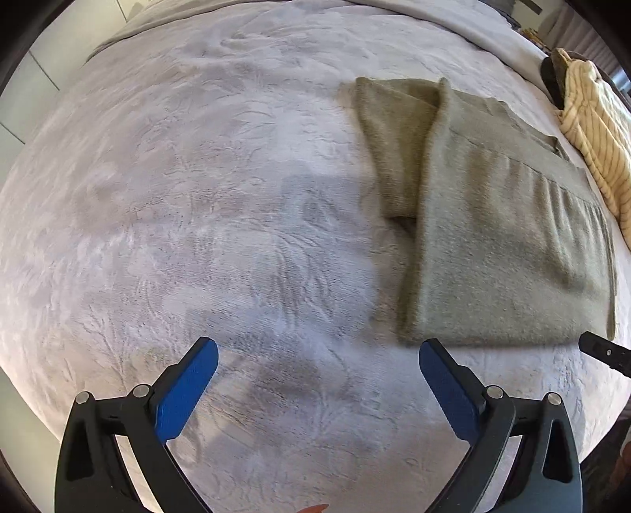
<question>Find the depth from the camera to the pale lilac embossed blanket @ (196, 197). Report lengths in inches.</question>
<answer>6.3in</answer>
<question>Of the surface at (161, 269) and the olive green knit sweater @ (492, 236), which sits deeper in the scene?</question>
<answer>the olive green knit sweater @ (492, 236)</answer>
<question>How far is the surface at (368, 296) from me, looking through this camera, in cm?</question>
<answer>15.6cm</answer>
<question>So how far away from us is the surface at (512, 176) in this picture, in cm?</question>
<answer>18.6cm</answer>
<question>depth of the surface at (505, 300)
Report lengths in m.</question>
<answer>0.160m</answer>
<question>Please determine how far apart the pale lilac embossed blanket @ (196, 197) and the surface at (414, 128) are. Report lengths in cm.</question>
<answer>19.7cm</answer>
